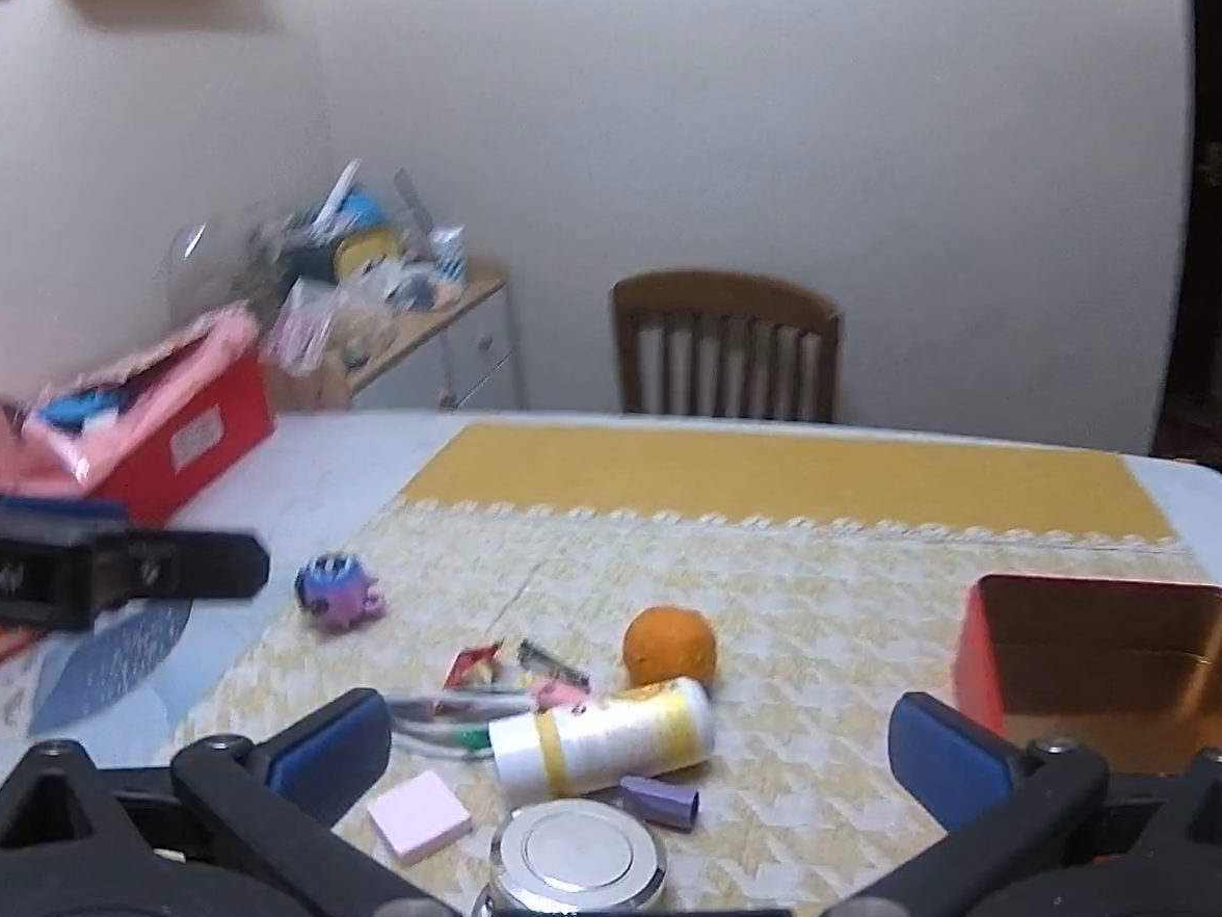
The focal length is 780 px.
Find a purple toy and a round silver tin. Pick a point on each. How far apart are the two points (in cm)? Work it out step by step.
Purple toy: at (339, 593), depth ≈ 49.1 cm
Round silver tin: at (578, 860), depth ≈ 30.3 cm
Offset across the image ≈ 19.9 cm
Depth offset = 49.1 - 30.3 = 18.8 cm
Total distance = √(offset across the image² + depth offset²) = √(19.9² + 18.8²) = 27.4 cm
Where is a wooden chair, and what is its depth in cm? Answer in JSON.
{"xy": [728, 343], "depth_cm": 136.0}
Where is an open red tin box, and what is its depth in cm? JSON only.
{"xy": [1141, 686], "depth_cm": 40.1}
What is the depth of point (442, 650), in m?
0.487
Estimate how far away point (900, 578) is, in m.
0.528
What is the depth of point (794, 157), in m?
1.229
